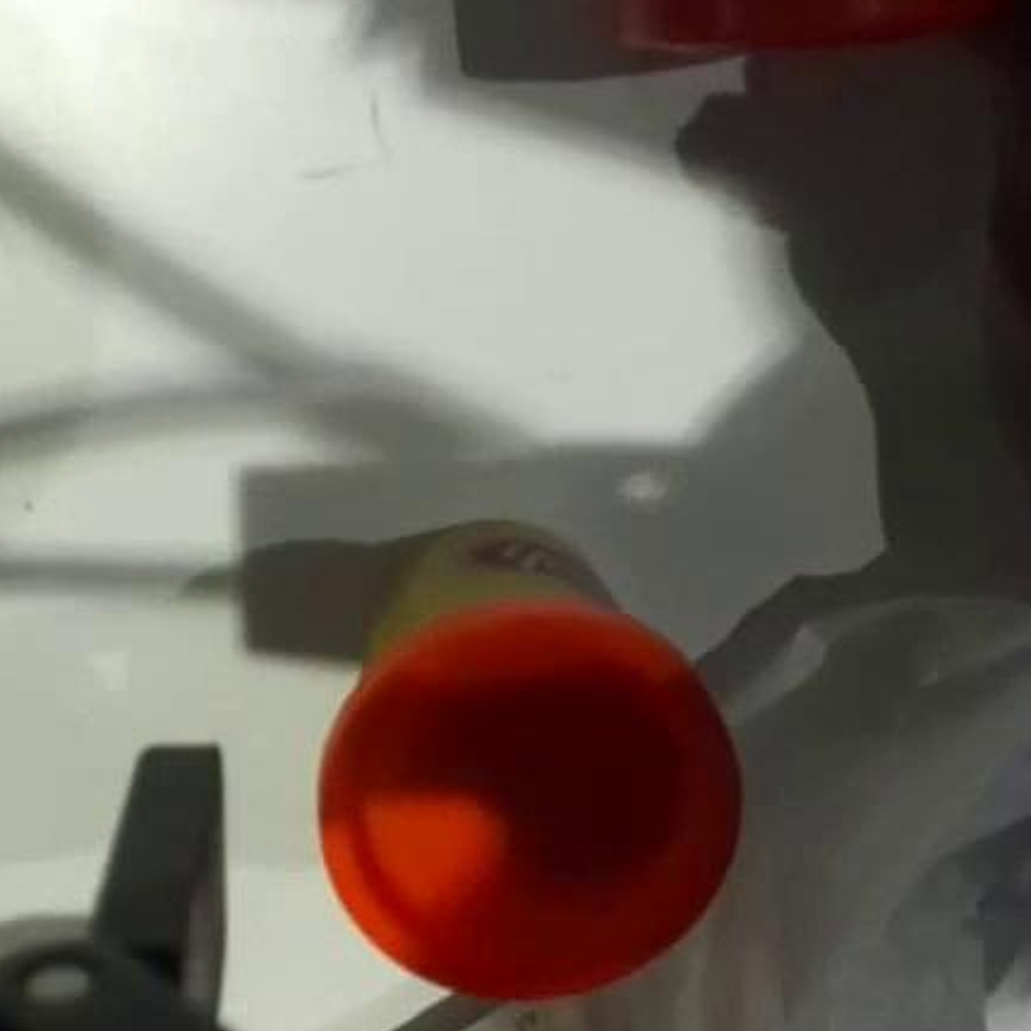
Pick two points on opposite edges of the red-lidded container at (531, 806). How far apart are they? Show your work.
Real size ≈ 5.0 cm
Edge pixels: (334, 722), (738, 816)
Size in pixels = √((738 - 334)² + (816 - 722)²) = 415 px
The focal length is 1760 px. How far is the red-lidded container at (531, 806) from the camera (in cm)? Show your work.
Distance from the camera = focal length × real size / size in pixels = 1760 × 5.0 / 415 = 21.2 cm
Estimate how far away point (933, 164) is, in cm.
23.9
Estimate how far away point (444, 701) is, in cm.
20.5
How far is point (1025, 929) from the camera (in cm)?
26.8
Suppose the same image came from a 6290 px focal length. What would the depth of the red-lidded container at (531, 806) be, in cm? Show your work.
Distance from the camera = focal length × real size / size in pixels = 6290 × 5.0 / 415 = 75.8 cm
